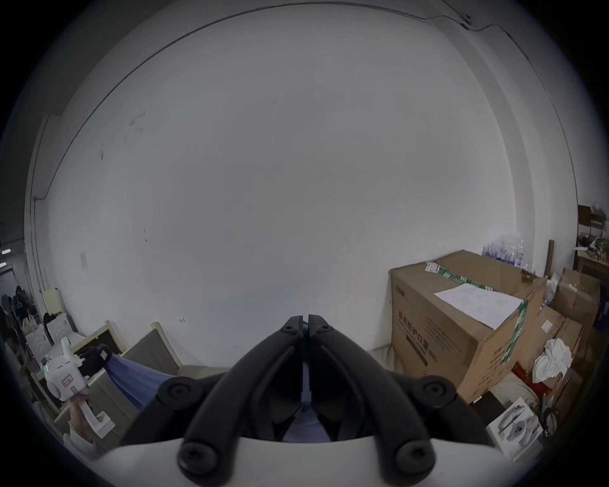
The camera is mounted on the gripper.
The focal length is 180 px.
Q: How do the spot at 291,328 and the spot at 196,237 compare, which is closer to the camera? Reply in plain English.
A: It looks like the spot at 291,328 is nearer.
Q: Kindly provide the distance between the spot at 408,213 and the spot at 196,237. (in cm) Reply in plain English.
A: It's about 107.6 cm.
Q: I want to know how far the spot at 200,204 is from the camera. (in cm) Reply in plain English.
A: Maybe 79.4 cm.
